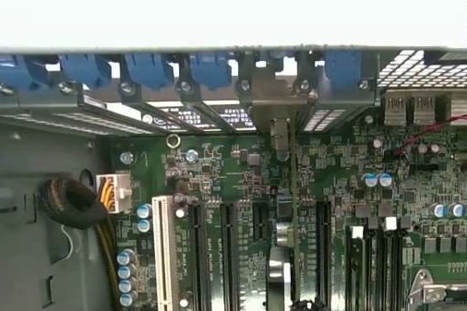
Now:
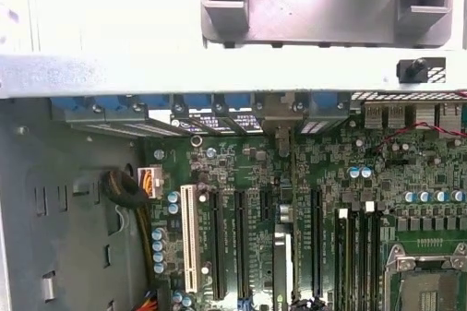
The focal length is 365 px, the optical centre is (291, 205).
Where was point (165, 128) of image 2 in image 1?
[125, 123]
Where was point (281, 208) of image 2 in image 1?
[279, 227]
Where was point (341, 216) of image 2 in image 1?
[354, 235]
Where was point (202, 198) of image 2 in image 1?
[180, 213]
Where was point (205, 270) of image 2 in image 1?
[184, 303]
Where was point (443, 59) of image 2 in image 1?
out of view
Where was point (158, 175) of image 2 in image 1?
[124, 184]
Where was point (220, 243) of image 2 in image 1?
[202, 268]
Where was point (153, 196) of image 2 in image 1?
[116, 210]
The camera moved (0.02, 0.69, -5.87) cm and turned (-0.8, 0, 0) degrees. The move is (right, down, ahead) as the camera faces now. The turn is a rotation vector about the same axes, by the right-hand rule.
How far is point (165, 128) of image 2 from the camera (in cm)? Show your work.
Match in image 1: (125, 123)
Lens distortion: small
With the camera's turn undone = (125, 123) rotated by (0.8, 0, 0) degrees = (124, 118)
Disparity in x = 124 - 165 = -41 px
Pixels from centre = 124 - 291 = -167 px
Depth = (focal length * move right - pixels from centre * move ahead) / disparity = (365 * 0.02 - (-167) * (-5.87)) / (-41) = (7.3 - 980.29) / (-41) = -972.99 / (-41) = 23.7 cm
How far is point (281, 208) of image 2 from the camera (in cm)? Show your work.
Match in image 1: (279, 227)
Lens distortion: small
With the camera's turn undone = (279, 227) rotated by (0.8, 0, 0) degrees = (279, 222)
Disparity in y = 222 - 208 = 14 px
Pixels from centre = 222 - 205 = 17 px
Depth = (focal length * move down - pixels from centre * move ahead) / disparity = (365 * 0.69 - 17 * (-5.87)) / 14 = (251.85 - (-99.79)) / 14 = 351.64 / 14 = 25.1 cm
